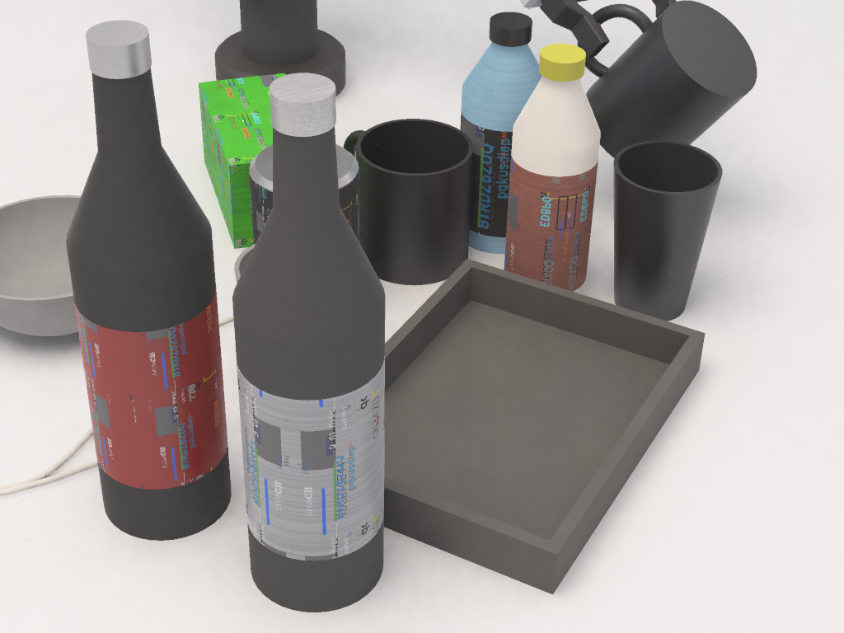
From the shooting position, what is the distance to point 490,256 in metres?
1.105

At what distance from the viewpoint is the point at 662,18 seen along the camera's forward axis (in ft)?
3.425

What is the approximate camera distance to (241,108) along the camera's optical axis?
1.134 meters

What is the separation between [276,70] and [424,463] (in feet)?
1.616

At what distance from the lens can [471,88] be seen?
3.443ft

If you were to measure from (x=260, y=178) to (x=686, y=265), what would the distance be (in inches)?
11.70

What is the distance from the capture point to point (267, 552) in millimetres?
796

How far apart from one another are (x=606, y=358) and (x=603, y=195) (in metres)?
0.221

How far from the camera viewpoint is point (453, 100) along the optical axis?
1.311 m

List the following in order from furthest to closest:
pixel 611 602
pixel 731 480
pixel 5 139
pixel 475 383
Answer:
1. pixel 5 139
2. pixel 475 383
3. pixel 731 480
4. pixel 611 602

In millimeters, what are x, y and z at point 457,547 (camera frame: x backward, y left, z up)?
(-844, -20, -133)

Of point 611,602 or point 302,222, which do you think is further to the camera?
point 611,602

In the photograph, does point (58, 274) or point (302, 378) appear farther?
point (58, 274)

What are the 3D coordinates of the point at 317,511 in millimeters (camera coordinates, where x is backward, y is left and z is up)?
(-766, 54, -102)

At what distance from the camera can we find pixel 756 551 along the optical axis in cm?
85.5

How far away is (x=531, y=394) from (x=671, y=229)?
0.146 meters

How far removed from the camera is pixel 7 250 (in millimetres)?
1053
